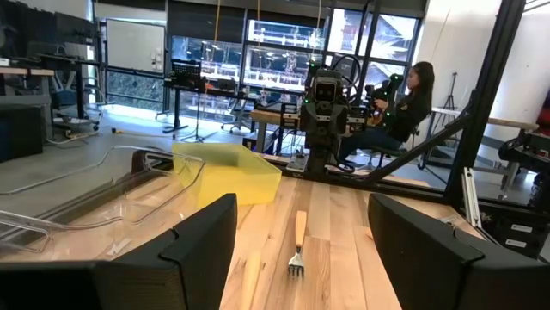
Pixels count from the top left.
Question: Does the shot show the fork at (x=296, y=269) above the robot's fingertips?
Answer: No

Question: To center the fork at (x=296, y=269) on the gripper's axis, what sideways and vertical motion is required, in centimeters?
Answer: Right 1.6 cm, down 22.3 cm

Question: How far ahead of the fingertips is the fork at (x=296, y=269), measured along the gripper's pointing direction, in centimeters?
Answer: Around 21.4 cm

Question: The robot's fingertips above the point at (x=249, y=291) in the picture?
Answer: Yes

